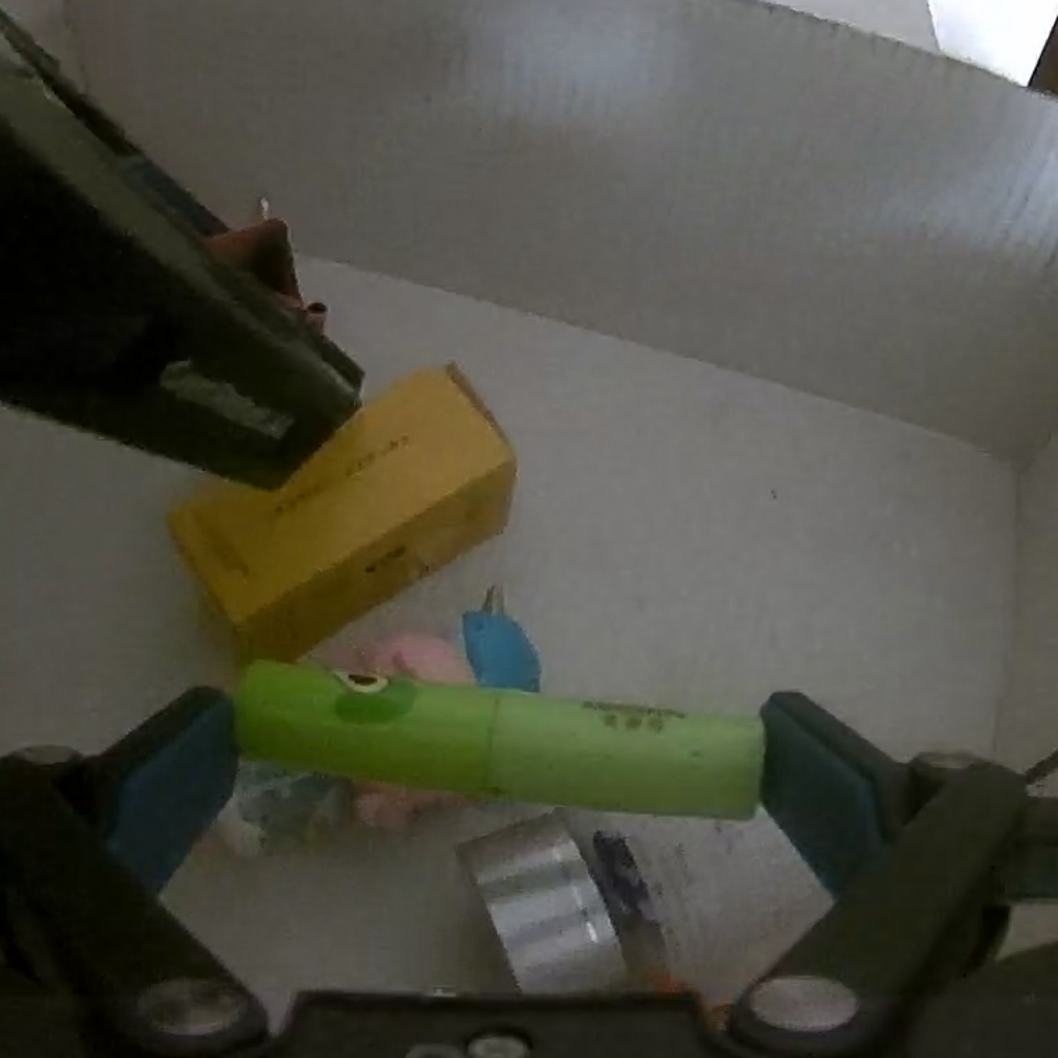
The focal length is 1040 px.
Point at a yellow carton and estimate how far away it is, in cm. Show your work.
Position in the image: (357, 527)
Edges: (205, 598), (500, 426)
Size in the image = sqrt((500 - 205)^2 + (598 - 426)^2) = 341 px
Physical size ≈ 7.0 cm
Distance from the camera = focal length * physical size / size in the image = 1040 * 7.0 / 341 = 21.3 cm
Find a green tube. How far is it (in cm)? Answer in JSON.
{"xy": [492, 739], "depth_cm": 13.3}
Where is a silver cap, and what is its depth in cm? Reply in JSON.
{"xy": [534, 898], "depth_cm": 16.4}
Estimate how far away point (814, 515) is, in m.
0.247
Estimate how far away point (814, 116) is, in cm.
20.2
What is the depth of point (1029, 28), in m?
1.063
